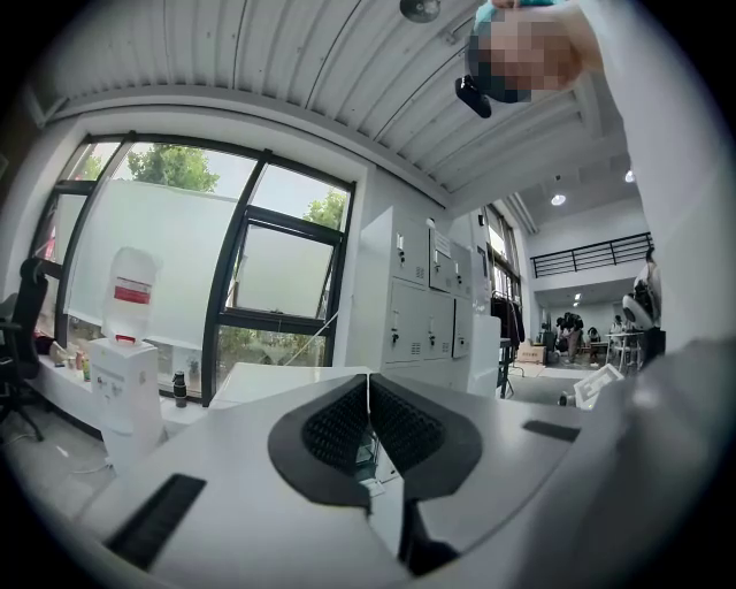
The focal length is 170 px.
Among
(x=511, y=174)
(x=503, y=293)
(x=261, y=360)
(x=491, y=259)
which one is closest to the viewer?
(x=261, y=360)

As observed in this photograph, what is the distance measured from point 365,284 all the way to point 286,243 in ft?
2.837

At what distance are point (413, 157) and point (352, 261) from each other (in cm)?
143.1

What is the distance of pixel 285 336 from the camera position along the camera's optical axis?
130.2cm

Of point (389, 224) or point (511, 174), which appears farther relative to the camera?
point (511, 174)

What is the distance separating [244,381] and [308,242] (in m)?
1.406

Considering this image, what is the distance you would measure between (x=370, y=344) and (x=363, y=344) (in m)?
0.079

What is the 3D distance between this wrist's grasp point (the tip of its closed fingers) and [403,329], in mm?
827

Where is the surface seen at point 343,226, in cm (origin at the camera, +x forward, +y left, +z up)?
(159.9, 22.2, 62.5)

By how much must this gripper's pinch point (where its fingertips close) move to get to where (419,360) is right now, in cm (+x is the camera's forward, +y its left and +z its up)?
(82.6, -29.5, -34.7)

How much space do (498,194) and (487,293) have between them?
145.8 cm

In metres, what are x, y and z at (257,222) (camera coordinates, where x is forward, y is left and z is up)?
(1.256, 0.912, 0.573)

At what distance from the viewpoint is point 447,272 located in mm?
1160

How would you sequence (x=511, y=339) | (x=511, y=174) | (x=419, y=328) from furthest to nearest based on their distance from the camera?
1. (x=511, y=339)
2. (x=511, y=174)
3. (x=419, y=328)

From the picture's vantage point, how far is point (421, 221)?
1.095 metres

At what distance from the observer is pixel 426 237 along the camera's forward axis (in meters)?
1.094

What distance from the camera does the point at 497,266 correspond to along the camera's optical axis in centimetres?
367.7

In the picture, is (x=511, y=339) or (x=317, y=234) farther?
(x=511, y=339)

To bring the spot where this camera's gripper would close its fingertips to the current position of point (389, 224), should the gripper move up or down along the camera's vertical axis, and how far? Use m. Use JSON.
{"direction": "up", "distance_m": 0.442}

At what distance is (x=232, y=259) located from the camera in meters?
1.093

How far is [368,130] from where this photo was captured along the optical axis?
4.435 feet

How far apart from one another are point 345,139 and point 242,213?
1.110 metres

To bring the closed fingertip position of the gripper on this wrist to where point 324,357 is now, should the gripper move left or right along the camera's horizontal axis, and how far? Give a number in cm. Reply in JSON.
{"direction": "left", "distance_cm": 36.0}

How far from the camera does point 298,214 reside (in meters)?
1.456

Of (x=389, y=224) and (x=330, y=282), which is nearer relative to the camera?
(x=389, y=224)

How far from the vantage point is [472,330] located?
1.256m

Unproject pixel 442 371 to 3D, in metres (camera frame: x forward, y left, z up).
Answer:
(1.033, -0.499, -0.527)
